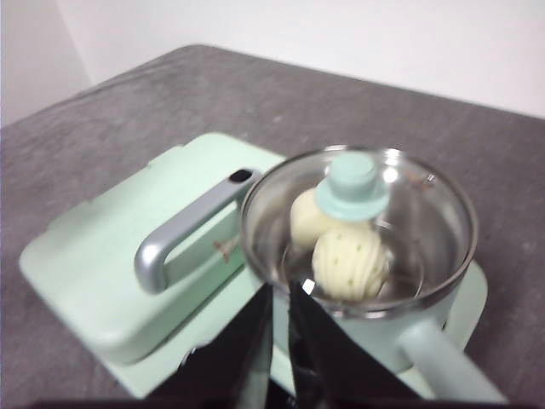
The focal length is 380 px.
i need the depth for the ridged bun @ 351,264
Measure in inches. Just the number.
10.3
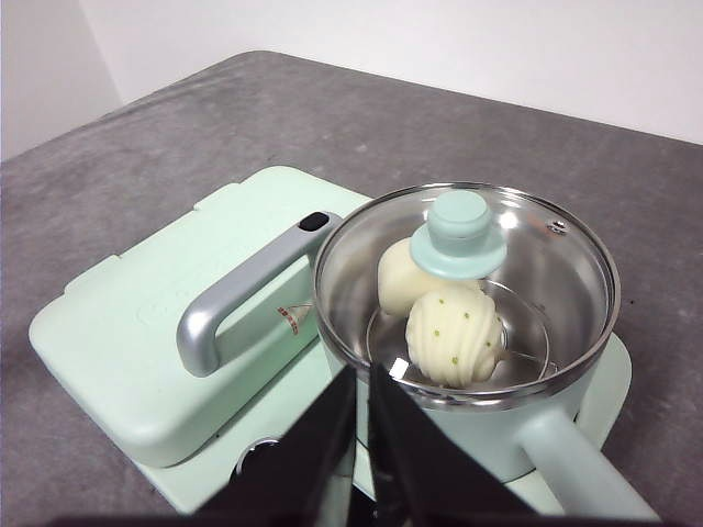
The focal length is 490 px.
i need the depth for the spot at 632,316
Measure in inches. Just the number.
16.3
